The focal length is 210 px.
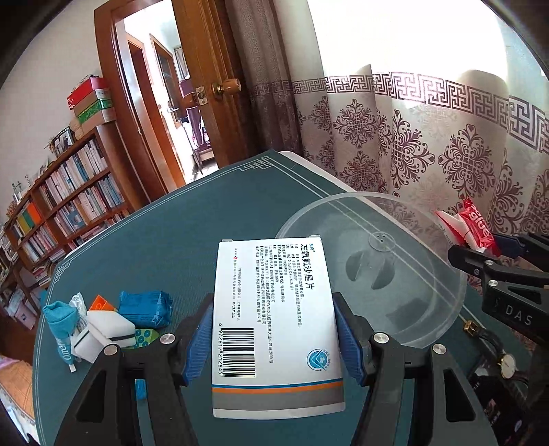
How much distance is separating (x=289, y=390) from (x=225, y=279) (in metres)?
0.07

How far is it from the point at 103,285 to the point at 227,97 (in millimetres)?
660

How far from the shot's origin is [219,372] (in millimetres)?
83

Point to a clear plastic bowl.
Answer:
(429,309)

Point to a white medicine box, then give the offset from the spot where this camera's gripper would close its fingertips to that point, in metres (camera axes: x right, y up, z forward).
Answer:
(274, 319), offset (-0.001, -0.004, -0.031)

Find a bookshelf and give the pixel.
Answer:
(65, 209)

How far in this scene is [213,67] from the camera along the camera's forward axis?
0.47 metres

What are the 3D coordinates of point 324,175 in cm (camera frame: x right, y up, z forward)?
(9.8, 13.7, 41.4)

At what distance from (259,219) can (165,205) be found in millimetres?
261

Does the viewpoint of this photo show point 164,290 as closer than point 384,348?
No

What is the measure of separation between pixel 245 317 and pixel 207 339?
2.2 centimetres

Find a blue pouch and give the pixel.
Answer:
(60, 319)

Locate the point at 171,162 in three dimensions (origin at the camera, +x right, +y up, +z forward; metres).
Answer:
(-1.199, 0.900, 2.077)

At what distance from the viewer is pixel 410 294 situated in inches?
7.61

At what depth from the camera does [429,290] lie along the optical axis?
7.49 inches

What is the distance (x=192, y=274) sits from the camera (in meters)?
0.28

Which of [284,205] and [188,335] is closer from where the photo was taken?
[188,335]

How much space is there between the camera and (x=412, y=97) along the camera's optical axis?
218mm

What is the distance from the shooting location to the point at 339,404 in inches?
2.84

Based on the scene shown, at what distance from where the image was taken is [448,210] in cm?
32.5

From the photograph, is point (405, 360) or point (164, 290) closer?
point (405, 360)

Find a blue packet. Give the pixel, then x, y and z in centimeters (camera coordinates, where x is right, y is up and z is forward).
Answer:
[145,307], at (-16.4, -8.3, 22.0)
